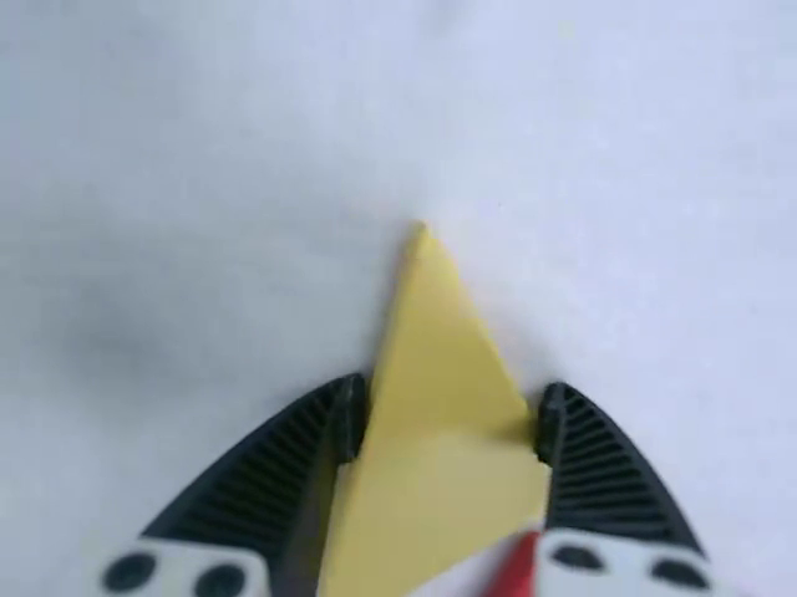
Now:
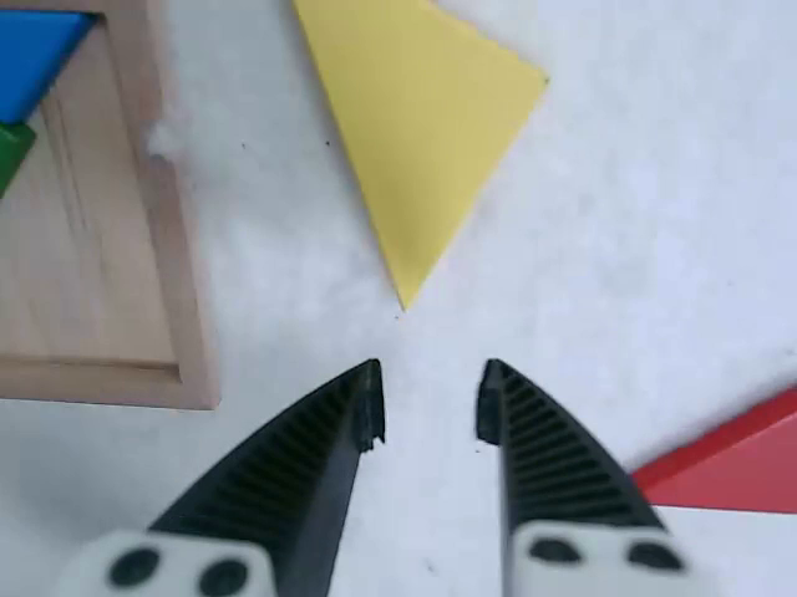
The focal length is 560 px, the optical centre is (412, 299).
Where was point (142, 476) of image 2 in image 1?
out of view
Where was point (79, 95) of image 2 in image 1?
out of view
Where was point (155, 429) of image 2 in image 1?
out of view
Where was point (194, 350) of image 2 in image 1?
out of view
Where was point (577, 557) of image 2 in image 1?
on the gripper
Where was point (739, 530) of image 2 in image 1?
out of view
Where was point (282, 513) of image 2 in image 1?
on the gripper
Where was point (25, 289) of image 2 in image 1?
out of view
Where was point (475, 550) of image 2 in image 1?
out of view
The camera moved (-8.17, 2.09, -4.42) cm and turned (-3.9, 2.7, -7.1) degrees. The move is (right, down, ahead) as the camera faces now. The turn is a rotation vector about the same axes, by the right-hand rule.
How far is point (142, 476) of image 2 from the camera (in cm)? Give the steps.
Same point in image 1: out of view, so can't triangulate
Depth: about 19.6 cm
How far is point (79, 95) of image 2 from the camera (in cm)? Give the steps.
Same point in image 1: out of view, so can't triangulate
Depth: about 13.3 cm
